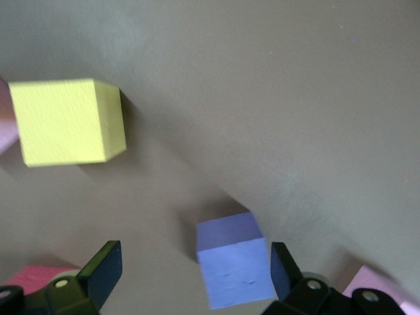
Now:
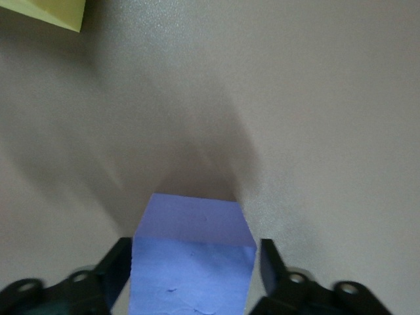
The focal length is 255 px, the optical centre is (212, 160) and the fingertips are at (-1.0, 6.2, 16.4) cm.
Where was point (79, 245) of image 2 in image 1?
[165, 270]
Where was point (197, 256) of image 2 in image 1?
[234, 252]
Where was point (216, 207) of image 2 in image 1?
[237, 219]
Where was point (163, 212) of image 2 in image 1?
[207, 234]
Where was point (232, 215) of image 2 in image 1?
[248, 221]
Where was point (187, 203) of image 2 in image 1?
[219, 223]
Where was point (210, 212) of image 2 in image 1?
[234, 224]
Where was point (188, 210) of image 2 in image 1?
[221, 227]
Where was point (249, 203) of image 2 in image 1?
[257, 209]
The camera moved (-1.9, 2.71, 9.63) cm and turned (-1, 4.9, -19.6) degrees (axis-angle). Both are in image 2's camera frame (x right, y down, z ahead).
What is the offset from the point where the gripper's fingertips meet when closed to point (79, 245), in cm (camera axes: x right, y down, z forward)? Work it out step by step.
In image 1: (165, 270)
Lens distortion: small
Corrected for the turn = (165, 270) rotated by (1, -4.9, 19.6) degrees = (108, 241)
Parallax in x = 108 - 79 = 29 px
Pixels from centre = 108 - 212 = -104 px
Depth = (focal length * move right - pixels from centre * move ahead) / parallax = (255 * (-1.9) - (-104) * 9.63) / 29 = (-484.5 - (-1001.52)) / 29 = 517.02 / 29 = 17.8 cm
Right of the camera = (x - centre x) * depth / focal length = (79 - 212) * 17.8 / 255 = -9.3 cm
Down from the camera = (y - centre y) * depth / focal length = (245 - 160) * 17.8 / 255 = 5.9 cm
Offset = (right, down, depth) - fingertips = (-9.3, 5.9, 17.8) - (-1.0, 6.2, 16.4) = (-8.3, -0.3, 1.4) cm
Between the fingers? no
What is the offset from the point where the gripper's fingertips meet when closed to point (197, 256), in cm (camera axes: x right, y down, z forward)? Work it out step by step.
In image 1: (234, 252)
Lens distortion: small
Corrected for the turn = (234, 252) rotated by (1, -4.9, 19.6) degrees = (181, 246)
Parallax in x = 181 - 197 = -16 px
Pixels from centre = 181 - 212 = -31 px
Depth = (focal length * move right - pixels from centre * move ahead) / parallax = (255 * (-1.9) - (-31) * 9.63) / (-16) = (-484.5 - (-298.53)) / (-16) = -185.97 / (-16) = 11.6 cm
Right of the camera = (x - centre x) * depth / focal length = (197 - 212) * 11.6 / 255 = -0.7 cm
Down from the camera = (y - centre y) * depth / focal length = (256 - 160) * 11.6 / 255 = 4.4 cm
Offset = (right, down, depth) - fingertips = (-0.7, 4.4, 11.6) - (-1.0, 6.2, 16.4) = (0.3, -1.8, -4.8) cm
Between the fingers? no
